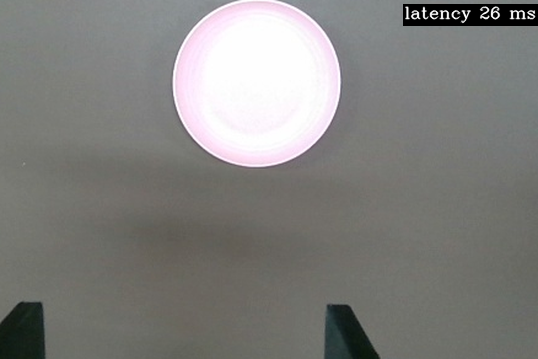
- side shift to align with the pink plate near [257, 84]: 0.06m right
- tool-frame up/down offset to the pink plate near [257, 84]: 0.09m up
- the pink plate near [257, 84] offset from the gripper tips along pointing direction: 0.42m
